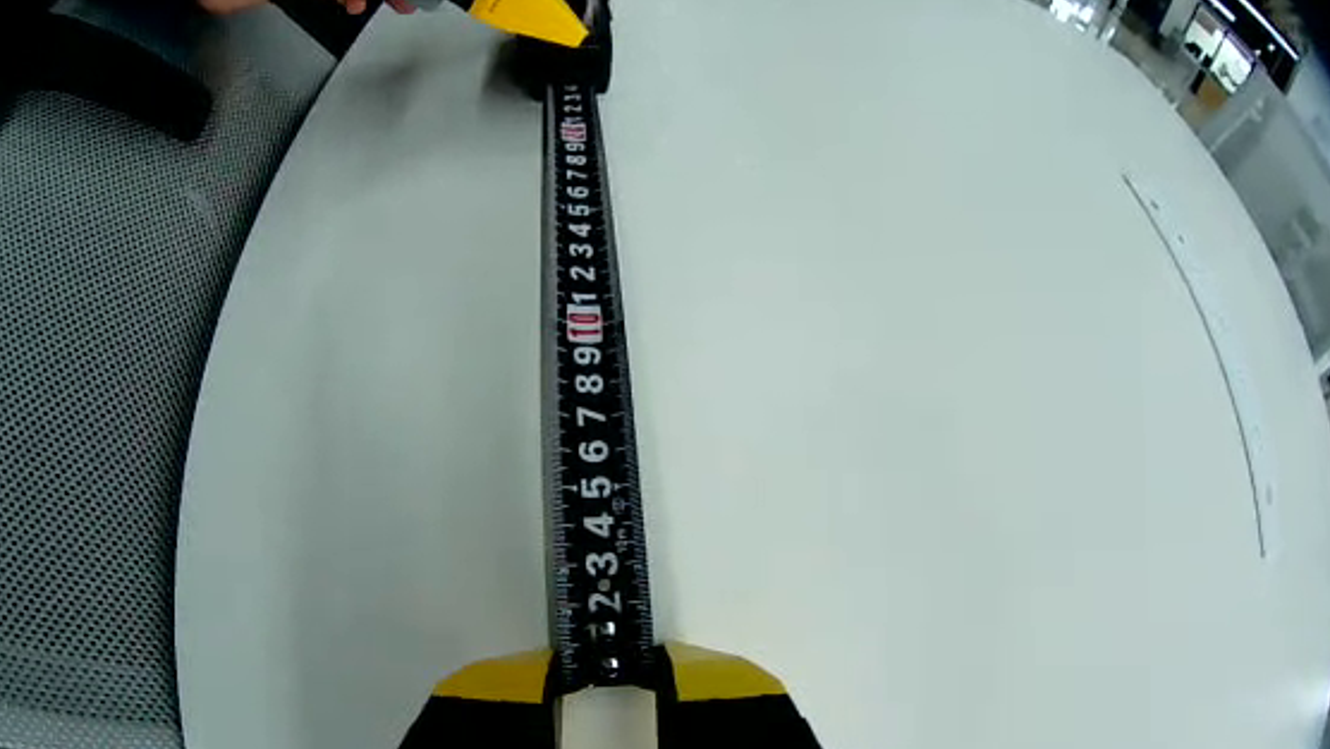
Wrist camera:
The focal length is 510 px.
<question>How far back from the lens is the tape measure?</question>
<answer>The tape measure sits about 11.8 centimeters away.</answer>
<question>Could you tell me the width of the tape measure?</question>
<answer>Probably around 2.2 centimeters.</answer>
